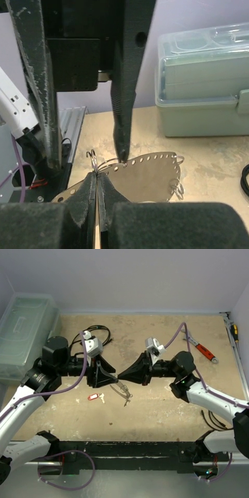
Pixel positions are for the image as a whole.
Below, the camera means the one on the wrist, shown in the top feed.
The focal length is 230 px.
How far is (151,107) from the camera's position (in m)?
0.730

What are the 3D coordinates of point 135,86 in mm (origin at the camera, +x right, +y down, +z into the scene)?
(6, -24, 149)

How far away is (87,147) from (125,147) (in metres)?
0.477

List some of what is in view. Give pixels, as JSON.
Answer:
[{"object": "keyring", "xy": [180, 159]}]

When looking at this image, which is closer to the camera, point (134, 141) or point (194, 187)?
point (194, 187)

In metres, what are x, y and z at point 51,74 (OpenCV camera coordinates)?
(-0.047, -0.033, 0.142)

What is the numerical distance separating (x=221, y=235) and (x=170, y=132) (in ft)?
1.836

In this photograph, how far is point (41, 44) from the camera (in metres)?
0.133

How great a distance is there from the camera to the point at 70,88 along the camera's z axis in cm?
18.6

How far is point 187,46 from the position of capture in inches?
20.14

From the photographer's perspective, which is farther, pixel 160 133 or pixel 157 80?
pixel 160 133

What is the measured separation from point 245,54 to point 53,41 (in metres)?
0.422

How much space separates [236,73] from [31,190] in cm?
50.6

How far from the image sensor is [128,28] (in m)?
0.143

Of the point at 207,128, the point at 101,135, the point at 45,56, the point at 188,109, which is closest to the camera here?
the point at 45,56

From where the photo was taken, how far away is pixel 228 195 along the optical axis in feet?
1.465

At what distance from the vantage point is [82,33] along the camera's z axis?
0.510ft

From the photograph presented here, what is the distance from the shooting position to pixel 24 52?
13.4 cm
